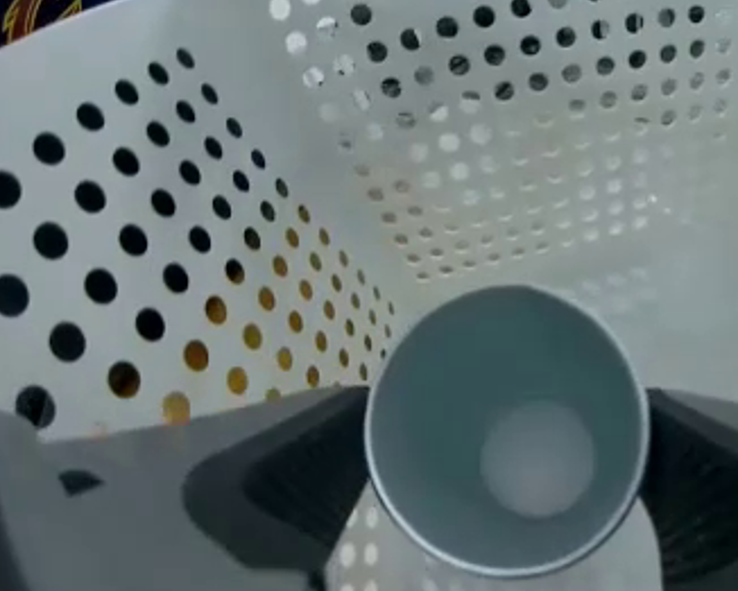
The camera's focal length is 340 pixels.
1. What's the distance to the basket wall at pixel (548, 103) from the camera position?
approx. 11.7 centimetres
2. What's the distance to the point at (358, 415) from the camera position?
approx. 9.2 centimetres
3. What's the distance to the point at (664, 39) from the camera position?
approx. 7.7 centimetres
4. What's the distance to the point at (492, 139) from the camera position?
approx. 13.8 centimetres
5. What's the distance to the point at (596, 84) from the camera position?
approx. 10.3 centimetres
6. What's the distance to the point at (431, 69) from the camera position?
approx. 11.7 centimetres
